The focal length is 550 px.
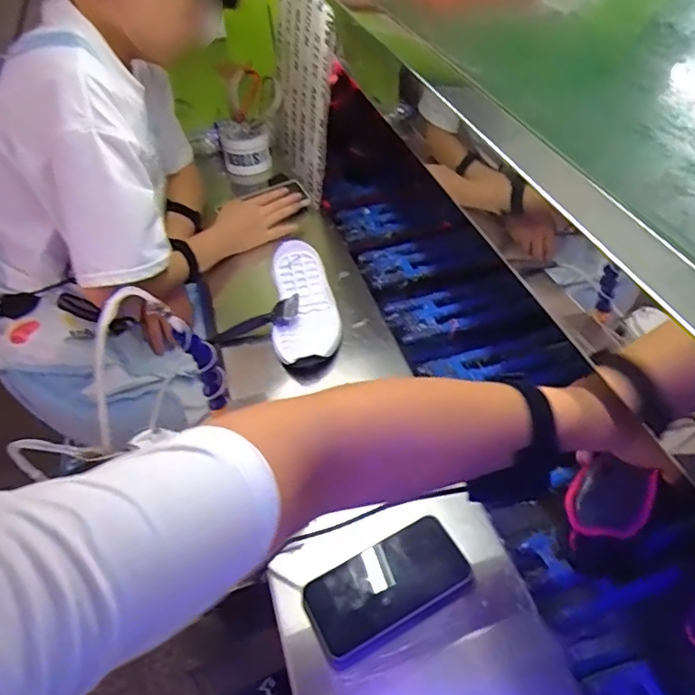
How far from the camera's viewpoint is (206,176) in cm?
121.1

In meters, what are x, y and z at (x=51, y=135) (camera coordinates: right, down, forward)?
(-0.397, -0.284, 0.736)

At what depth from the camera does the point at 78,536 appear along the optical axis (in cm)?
23.1

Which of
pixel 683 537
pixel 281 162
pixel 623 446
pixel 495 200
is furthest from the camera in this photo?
pixel 281 162

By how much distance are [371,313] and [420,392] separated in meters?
0.481

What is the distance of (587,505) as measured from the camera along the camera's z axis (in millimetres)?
477

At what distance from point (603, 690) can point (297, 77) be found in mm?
1017

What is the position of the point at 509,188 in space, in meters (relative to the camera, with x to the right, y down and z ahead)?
(0.314, -0.307, 1.061)

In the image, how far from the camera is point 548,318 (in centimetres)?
83.7

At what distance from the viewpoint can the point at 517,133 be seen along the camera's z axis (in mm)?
1258

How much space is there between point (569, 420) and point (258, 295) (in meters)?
0.704

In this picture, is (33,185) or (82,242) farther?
(82,242)

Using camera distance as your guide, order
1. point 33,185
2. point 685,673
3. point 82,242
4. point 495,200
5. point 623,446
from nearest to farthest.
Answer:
point 623,446 → point 685,673 → point 33,185 → point 82,242 → point 495,200

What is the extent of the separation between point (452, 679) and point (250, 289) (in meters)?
0.687

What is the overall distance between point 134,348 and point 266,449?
69.2cm

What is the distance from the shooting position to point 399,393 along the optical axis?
0.368m

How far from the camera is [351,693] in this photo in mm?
585

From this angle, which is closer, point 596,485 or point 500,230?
point 596,485

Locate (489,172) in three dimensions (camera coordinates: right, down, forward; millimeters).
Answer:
(271, -335, 1051)

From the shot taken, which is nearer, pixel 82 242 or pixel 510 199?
pixel 82 242

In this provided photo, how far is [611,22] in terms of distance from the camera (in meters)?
1.029

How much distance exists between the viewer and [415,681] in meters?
0.578

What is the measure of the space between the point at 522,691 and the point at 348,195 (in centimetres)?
96.5
